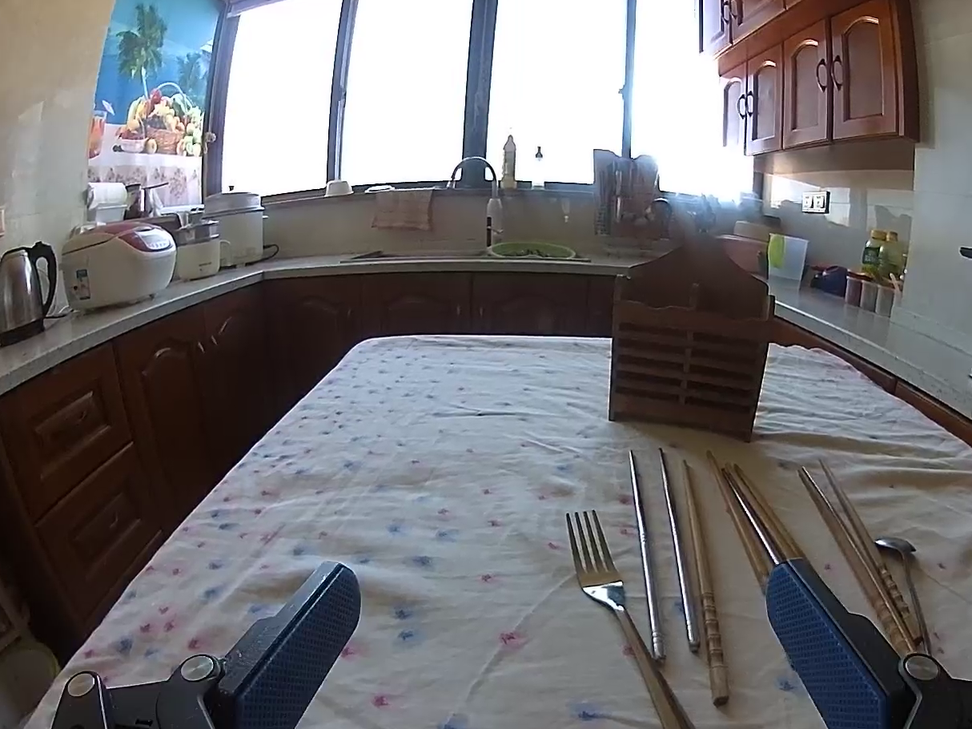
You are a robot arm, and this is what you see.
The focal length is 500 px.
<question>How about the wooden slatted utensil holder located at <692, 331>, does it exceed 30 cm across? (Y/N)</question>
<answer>N</answer>
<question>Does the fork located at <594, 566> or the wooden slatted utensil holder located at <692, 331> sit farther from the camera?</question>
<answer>wooden slatted utensil holder</answer>
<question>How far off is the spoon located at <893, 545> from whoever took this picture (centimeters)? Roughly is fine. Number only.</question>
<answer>28</answer>
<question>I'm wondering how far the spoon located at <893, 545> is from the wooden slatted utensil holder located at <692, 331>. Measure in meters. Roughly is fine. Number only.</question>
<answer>0.25</answer>
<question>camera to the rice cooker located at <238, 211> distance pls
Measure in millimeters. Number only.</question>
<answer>1480</answer>
